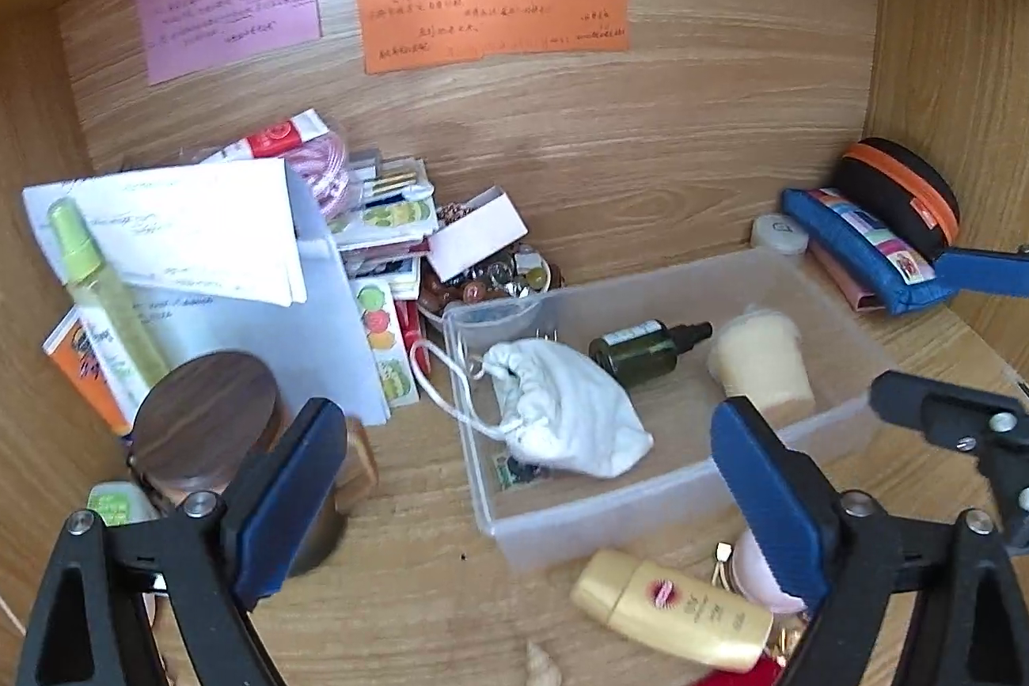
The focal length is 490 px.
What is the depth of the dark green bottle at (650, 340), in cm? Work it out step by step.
True size: about 4.0 cm
Edge pixels: (643, 322), (663, 375)
Apparent size = sqrt((663 - 643)^2 + (375 - 322)^2) = 57 px
Depth = focal length * true size / apparent size = 490 * 4.0 / 57 = 34.4 cm
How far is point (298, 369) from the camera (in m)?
0.297
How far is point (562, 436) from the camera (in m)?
0.251
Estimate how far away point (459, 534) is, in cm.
25.7
